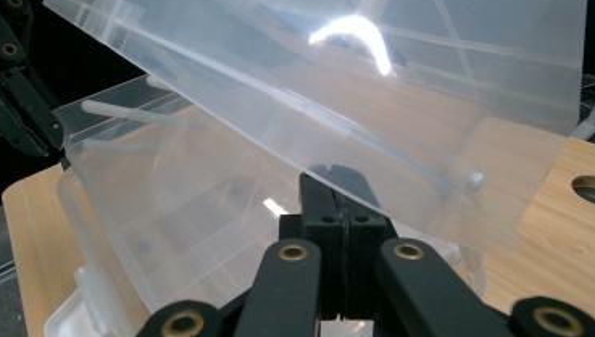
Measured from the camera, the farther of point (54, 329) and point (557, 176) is point (557, 176).
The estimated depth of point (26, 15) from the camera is 16.7 cm.
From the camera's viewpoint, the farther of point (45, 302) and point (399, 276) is point (45, 302).
